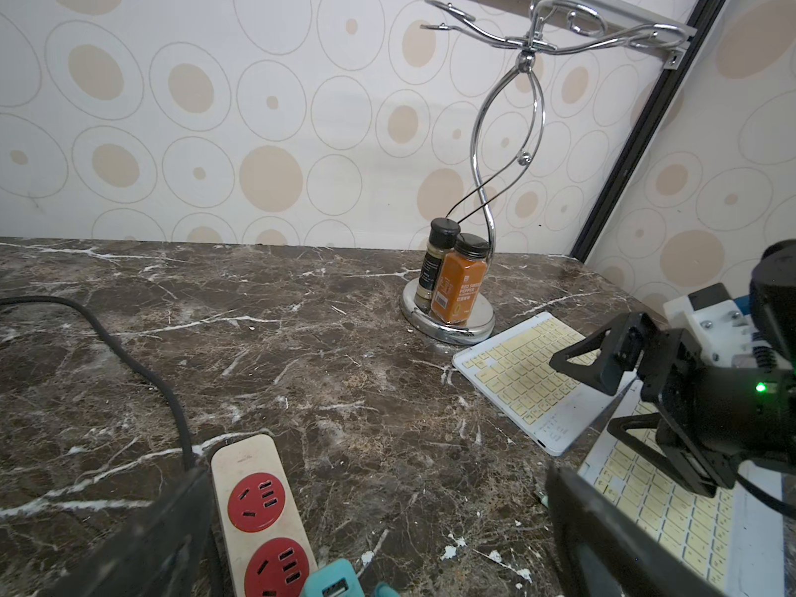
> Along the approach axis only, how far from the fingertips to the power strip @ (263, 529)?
6.8 cm
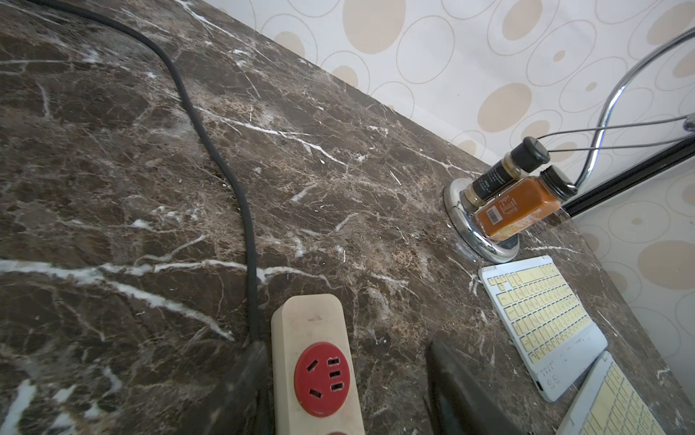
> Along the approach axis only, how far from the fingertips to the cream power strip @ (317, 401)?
1.9 cm
